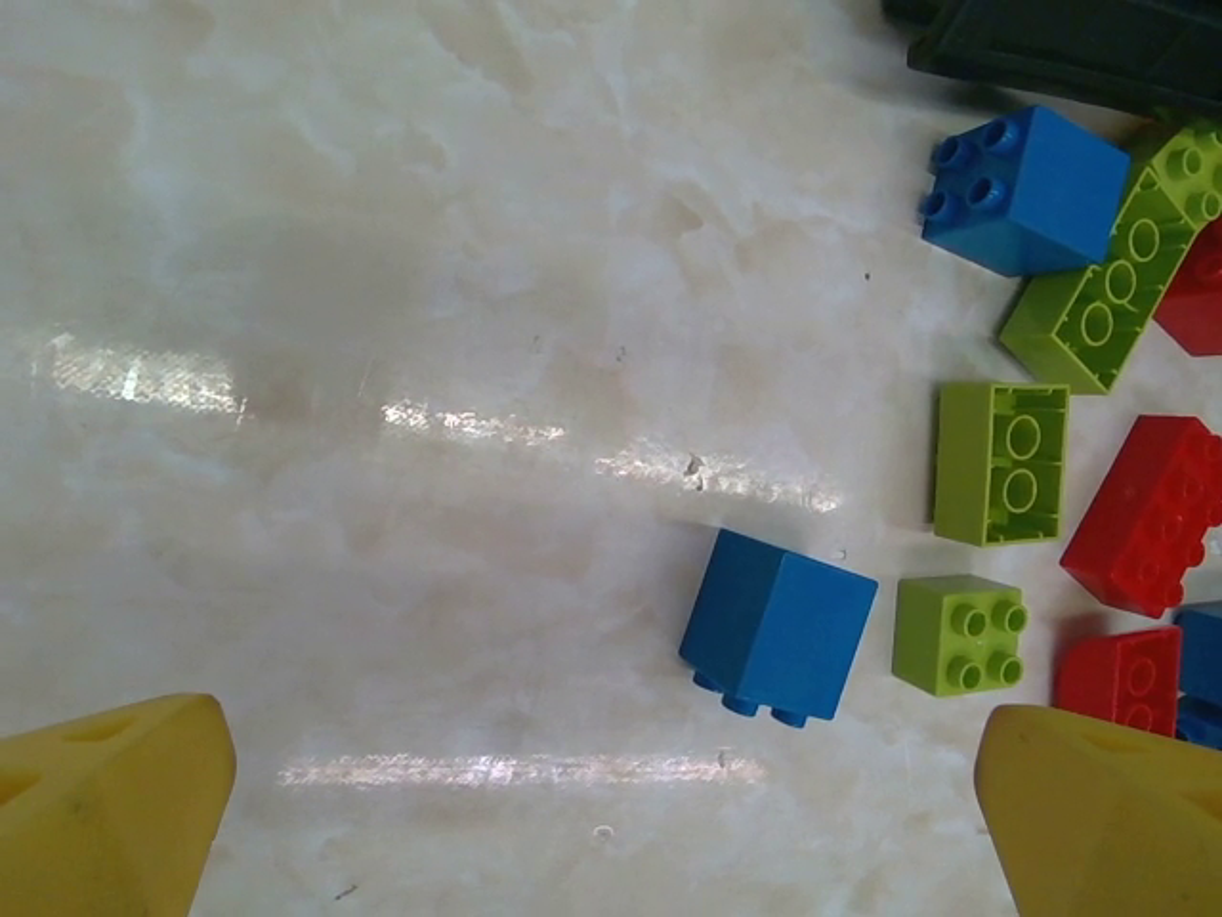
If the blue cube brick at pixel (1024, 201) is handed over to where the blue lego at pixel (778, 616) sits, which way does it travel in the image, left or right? left
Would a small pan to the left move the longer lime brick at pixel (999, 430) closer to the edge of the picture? yes
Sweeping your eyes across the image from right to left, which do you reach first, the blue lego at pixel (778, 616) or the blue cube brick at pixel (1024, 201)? the blue cube brick
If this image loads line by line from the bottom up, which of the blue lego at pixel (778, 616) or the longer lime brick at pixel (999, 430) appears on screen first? the blue lego
